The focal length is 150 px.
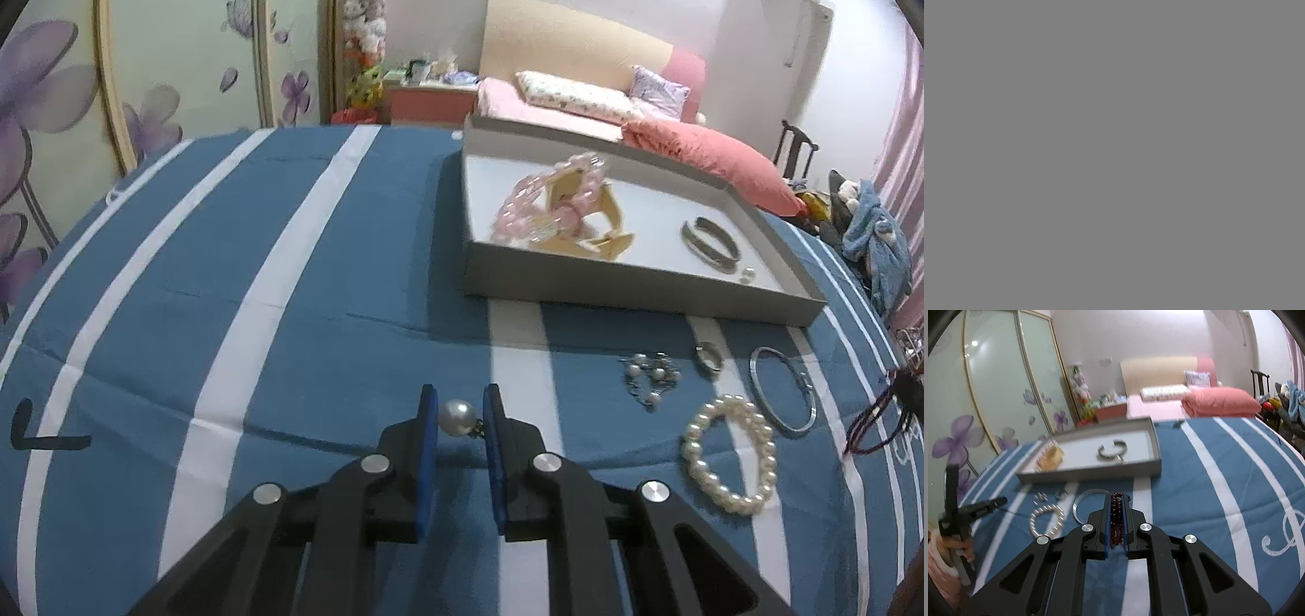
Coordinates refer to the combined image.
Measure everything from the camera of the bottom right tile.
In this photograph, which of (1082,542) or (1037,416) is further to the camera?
(1037,416)

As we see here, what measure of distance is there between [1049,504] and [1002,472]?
32.2 cm

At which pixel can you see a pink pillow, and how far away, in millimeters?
(1220, 401), 842 millimeters

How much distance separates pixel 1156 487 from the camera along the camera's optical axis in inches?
8.76

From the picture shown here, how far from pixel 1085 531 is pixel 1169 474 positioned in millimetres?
199

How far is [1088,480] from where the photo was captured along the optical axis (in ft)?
0.87

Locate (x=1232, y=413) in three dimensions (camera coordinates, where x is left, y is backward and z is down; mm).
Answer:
(-935, -836, -396)

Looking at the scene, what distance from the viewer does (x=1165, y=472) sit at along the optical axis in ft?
0.80

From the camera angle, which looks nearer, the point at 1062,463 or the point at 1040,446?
the point at 1062,463

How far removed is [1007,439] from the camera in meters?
0.98

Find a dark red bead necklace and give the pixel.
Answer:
(1116, 517)

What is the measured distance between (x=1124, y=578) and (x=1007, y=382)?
1.57 m

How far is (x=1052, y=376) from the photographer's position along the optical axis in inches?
63.03

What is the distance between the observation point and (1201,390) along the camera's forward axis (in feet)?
3.38

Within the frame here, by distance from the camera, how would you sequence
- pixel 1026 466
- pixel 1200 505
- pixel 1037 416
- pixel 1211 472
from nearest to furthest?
pixel 1200 505, pixel 1211 472, pixel 1026 466, pixel 1037 416

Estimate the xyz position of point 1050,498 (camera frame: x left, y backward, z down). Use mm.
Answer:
(125, -252, 68)

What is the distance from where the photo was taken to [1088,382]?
2.02 m

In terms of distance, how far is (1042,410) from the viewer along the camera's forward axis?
4.784ft

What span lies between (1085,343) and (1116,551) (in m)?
2.48

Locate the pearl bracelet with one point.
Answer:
(1047, 521)
